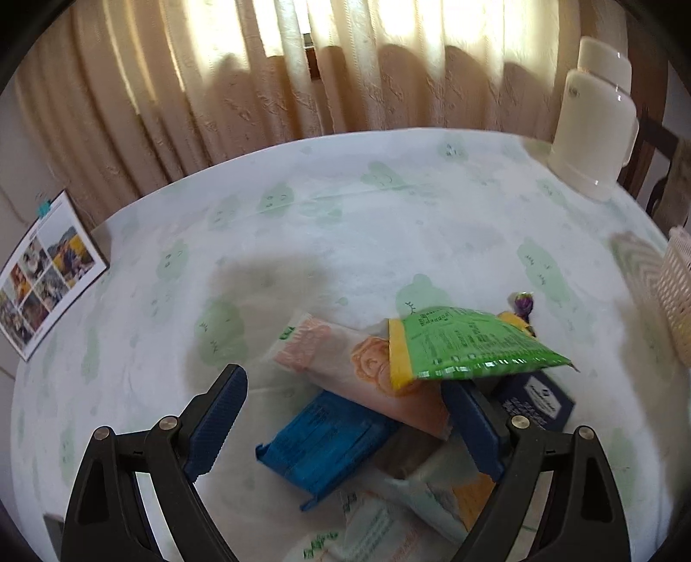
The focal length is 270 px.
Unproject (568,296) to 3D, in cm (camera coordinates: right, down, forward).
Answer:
(19.1, 0.2, 16.7)

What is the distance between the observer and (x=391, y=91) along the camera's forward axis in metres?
0.636

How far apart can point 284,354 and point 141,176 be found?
90.3cm

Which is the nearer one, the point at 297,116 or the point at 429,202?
the point at 429,202

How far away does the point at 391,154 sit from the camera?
1.009ft

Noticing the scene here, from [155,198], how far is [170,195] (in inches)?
1.18

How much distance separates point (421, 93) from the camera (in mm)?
612

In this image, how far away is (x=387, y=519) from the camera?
0.090m

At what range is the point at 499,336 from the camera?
0.106 m

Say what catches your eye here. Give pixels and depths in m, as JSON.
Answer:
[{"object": "green packet", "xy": [469, 344], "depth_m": 0.103}, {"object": "blue packet", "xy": [326, 441], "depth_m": 0.116}, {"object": "purple-wrapped sweet", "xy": [523, 303], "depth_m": 0.168}, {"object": "dark blue box", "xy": [536, 400], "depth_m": 0.113}, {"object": "pink packet", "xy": [359, 368], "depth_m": 0.128}]

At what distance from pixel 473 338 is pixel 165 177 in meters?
0.955

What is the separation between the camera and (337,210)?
0.836 ft

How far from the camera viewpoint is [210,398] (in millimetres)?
84

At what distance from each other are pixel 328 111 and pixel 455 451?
0.856m

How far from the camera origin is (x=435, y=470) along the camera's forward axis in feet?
0.298

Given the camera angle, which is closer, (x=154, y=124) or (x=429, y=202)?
(x=429, y=202)

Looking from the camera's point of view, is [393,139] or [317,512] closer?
[317,512]

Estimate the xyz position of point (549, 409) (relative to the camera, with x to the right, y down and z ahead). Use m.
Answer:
(0.118, 0.067, 0.108)
